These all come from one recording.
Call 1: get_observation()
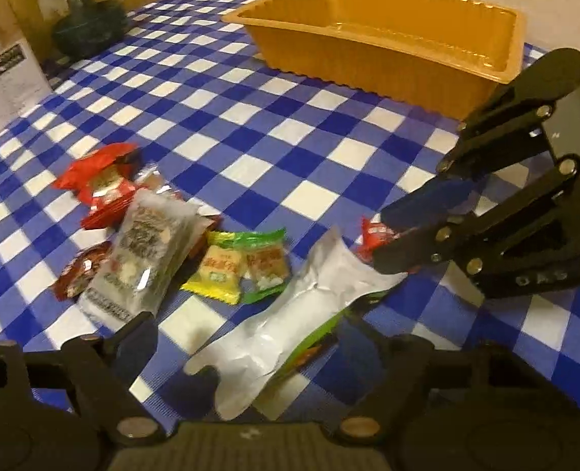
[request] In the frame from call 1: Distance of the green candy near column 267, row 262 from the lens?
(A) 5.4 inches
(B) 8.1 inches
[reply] (B) 8.1 inches
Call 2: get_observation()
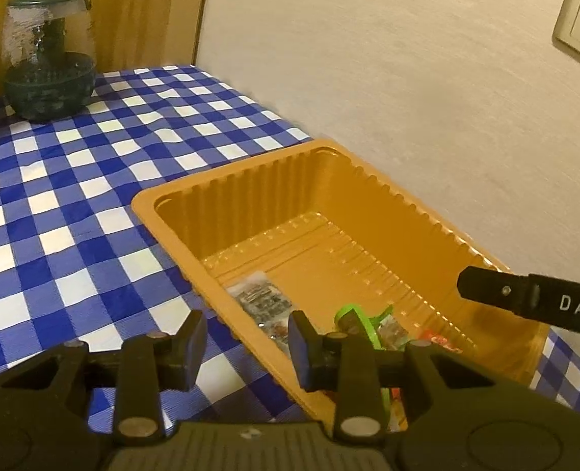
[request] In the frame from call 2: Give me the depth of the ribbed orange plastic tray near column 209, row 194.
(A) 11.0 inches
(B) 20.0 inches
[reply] (A) 11.0 inches
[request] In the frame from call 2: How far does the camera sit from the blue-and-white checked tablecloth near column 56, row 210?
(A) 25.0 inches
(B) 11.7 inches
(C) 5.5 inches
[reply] (B) 11.7 inches
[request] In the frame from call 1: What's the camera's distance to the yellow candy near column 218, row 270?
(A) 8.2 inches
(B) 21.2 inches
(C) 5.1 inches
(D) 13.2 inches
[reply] (A) 8.2 inches
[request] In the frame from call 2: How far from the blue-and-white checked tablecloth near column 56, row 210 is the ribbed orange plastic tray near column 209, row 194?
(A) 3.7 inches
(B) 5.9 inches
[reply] (B) 5.9 inches
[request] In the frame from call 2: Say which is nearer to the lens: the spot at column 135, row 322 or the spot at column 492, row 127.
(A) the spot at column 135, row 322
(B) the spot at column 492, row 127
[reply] (A) the spot at column 135, row 322
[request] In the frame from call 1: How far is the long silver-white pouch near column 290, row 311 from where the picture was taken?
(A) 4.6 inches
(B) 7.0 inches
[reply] (B) 7.0 inches
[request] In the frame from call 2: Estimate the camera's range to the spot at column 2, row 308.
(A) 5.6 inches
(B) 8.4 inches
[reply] (B) 8.4 inches
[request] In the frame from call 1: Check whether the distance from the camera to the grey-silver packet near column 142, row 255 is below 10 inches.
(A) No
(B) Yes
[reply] (B) Yes
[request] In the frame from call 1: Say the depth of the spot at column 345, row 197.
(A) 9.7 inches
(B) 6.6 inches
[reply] (A) 9.7 inches
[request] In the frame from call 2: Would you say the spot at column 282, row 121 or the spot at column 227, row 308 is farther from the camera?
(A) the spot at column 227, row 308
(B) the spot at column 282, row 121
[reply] (B) the spot at column 282, row 121
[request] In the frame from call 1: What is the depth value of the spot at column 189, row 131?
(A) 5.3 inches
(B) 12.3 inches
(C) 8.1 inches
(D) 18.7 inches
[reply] (B) 12.3 inches
